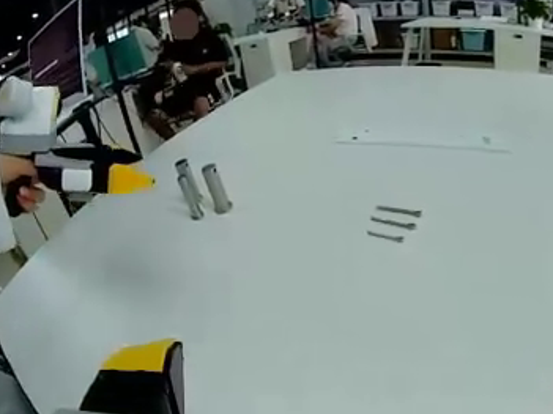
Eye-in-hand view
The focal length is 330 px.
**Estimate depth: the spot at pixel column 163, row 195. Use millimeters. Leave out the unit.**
540

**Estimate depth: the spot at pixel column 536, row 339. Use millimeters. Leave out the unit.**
181

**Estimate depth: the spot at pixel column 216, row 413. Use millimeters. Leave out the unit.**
216

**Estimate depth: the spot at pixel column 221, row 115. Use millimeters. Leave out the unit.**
858

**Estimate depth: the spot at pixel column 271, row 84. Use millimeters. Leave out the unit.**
1057

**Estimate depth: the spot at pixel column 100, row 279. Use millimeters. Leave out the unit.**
391

